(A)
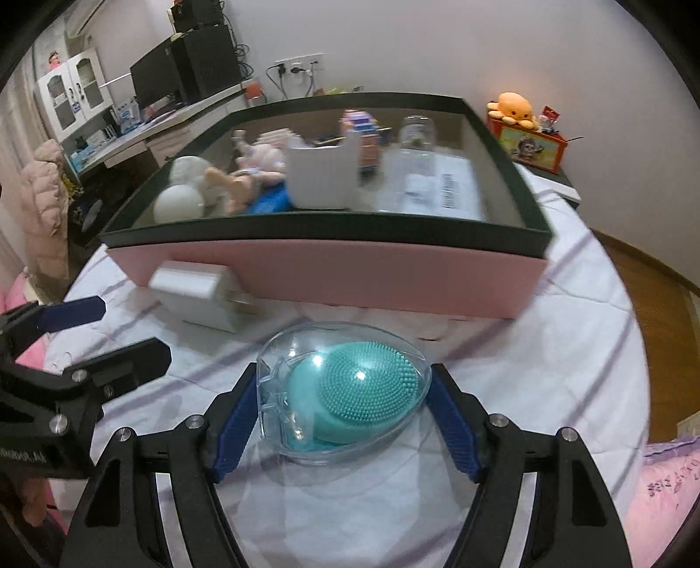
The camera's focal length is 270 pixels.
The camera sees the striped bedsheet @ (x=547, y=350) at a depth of 109 mm.
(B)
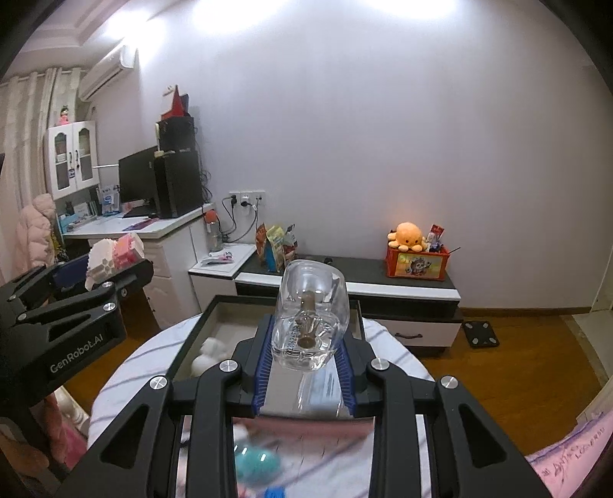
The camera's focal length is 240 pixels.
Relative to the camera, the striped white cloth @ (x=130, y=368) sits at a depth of 312 mm.
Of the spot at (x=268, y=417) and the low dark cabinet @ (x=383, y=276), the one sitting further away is the low dark cabinet @ (x=383, y=276).
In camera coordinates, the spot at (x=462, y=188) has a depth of 1066 mm.
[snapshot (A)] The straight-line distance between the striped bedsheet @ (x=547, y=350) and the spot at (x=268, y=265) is 149 mm.
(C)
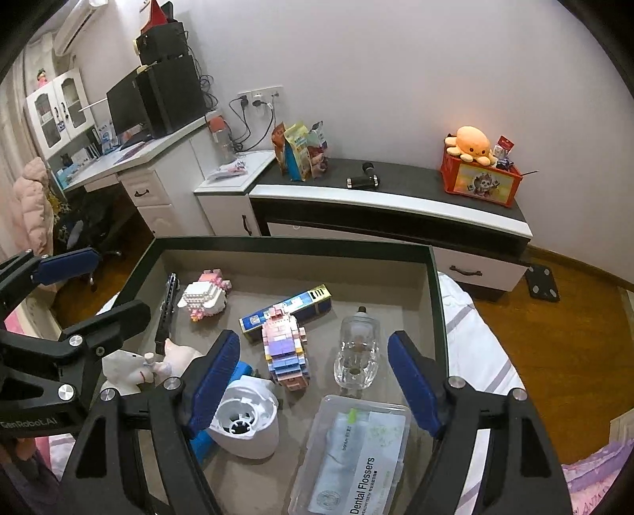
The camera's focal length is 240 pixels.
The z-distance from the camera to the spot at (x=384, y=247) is 188 mm.
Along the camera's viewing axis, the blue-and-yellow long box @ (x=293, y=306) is 194 mm out.
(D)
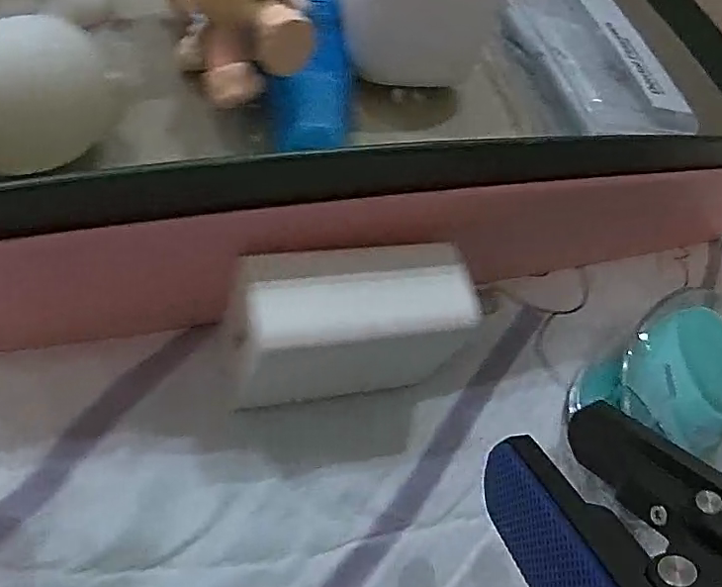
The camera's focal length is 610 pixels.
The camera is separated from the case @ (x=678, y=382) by 142 mm.
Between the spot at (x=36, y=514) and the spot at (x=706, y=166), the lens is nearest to the spot at (x=36, y=514).
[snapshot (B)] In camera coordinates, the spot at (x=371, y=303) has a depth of 1081 mm.
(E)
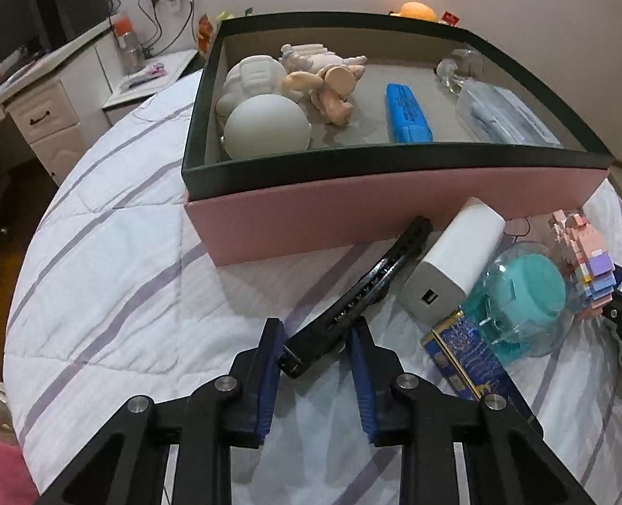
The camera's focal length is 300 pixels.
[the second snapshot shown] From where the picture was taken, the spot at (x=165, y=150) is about 1035 mm away.
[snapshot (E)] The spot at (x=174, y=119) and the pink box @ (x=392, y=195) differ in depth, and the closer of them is the pink box @ (x=392, y=195).
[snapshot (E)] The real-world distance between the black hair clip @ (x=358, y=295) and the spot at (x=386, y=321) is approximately 19 mm.
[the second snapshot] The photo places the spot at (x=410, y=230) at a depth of 1069 mm.
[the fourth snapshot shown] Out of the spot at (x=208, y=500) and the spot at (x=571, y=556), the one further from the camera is the spot at (x=208, y=500).
